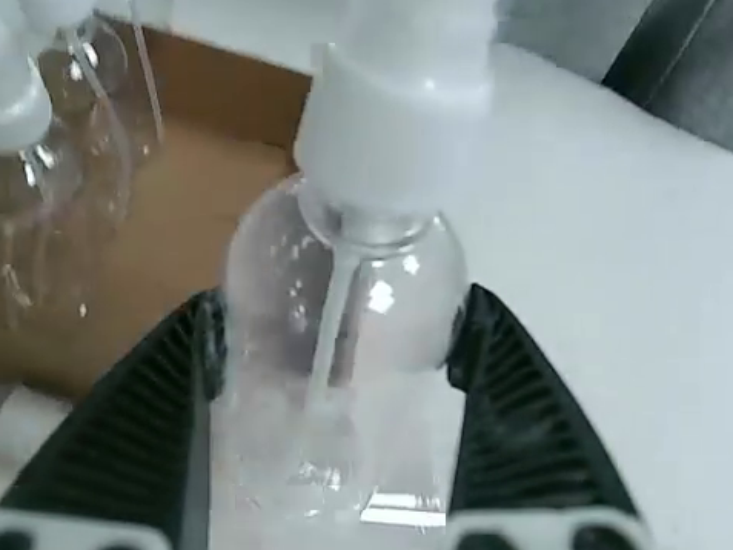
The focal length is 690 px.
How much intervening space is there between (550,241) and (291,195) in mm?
367

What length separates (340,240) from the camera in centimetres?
11.0

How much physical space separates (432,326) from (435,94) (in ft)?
0.166

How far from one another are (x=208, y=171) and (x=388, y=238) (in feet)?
1.020

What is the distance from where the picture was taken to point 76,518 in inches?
3.12

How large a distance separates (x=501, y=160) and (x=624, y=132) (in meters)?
0.116

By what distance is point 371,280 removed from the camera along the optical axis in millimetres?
115

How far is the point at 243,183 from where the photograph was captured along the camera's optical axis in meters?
0.400

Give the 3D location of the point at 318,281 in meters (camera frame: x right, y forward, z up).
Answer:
(-0.008, 0.116, -0.001)

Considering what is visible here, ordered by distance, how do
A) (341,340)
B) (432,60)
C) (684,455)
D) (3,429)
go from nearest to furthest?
1. (432,60)
2. (341,340)
3. (3,429)
4. (684,455)

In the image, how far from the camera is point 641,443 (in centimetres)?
38.2

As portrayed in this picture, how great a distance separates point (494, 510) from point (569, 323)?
350mm

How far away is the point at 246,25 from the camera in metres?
0.501

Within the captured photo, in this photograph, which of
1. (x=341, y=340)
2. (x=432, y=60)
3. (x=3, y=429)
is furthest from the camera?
(x=3, y=429)

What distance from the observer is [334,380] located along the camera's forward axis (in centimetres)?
13.2

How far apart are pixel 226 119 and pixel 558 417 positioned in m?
0.340

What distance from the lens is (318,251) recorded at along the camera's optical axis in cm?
11.3

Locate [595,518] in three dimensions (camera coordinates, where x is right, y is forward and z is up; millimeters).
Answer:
(26, 80, -27)

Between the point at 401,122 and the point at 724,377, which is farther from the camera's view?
the point at 724,377

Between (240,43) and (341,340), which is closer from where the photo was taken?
(341,340)

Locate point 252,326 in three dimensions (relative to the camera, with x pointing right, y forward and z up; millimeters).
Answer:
(-21, 127, -9)

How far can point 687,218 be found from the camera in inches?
19.60

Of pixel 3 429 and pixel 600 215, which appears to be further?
pixel 600 215
